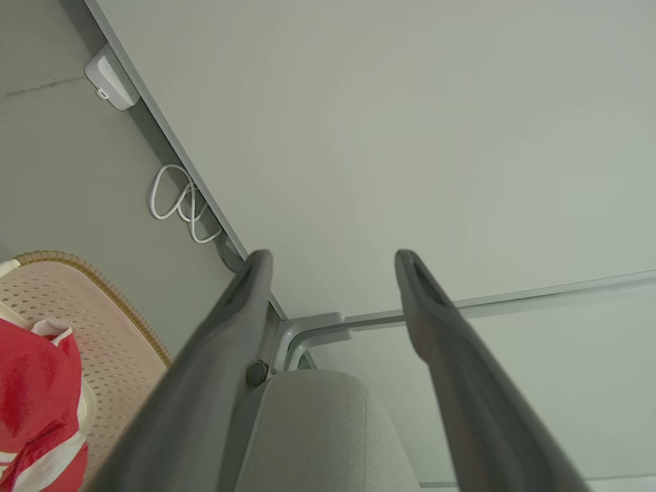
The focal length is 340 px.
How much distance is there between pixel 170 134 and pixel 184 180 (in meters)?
0.138

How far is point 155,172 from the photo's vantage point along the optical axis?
704 mm

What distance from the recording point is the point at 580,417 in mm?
1054

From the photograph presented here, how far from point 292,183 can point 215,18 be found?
30.7 centimetres

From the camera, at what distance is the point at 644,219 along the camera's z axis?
2.061ft

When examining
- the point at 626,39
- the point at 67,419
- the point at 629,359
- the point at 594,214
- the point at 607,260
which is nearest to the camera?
the point at 67,419

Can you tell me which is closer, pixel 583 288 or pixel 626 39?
pixel 626 39

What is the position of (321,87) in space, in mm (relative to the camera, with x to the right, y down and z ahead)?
(-12, -274, 567)

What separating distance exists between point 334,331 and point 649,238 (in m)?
0.776

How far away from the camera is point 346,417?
24.52 inches

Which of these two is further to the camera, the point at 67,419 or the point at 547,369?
the point at 547,369

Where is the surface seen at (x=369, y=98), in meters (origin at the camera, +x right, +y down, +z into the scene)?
(0.071, -0.256, 0.568)

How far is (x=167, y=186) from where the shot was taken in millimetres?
728

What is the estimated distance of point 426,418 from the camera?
1.180 metres

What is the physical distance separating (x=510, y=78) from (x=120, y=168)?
0.701 meters

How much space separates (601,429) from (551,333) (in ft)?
1.925

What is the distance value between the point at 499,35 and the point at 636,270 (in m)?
0.617

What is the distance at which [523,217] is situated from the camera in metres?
0.666

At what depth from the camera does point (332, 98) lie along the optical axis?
576 mm

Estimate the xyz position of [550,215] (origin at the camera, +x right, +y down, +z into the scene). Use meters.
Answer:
(0.455, -0.062, 0.655)

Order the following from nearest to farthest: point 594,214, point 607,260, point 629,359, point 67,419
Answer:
point 67,419 < point 594,214 < point 607,260 < point 629,359

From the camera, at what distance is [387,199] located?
68.2cm

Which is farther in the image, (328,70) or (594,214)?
(594,214)
